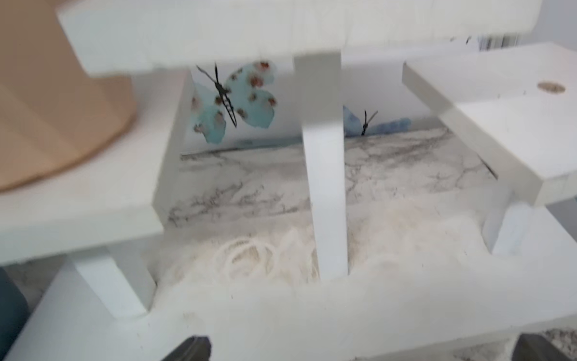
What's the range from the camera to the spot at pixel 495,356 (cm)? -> 22.2 cm
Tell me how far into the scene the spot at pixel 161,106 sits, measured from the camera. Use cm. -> 21.3 cm
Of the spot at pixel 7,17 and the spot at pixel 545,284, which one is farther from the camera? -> the spot at pixel 545,284
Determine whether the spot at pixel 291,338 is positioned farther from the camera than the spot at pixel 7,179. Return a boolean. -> true
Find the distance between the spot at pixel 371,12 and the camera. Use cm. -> 9.9 cm
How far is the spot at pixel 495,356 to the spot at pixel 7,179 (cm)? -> 30.1 cm
